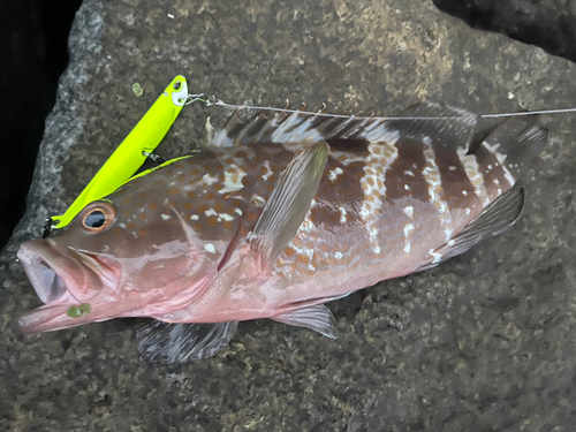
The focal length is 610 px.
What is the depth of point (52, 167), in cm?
37.5
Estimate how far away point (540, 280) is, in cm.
43.4
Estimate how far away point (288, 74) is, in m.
0.400
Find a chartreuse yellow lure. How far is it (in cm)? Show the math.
Pixel: (131, 149)
Opposite edges: (62, 227), (187, 85)
Span in pixels = sqrt((187 - 62)^2 + (227 - 85)^2) = 189 px
True span ≈ 11.5 cm
Depth = focal length * true span / span in pixels = 610 * 11.5 / 189 = 37.1 cm
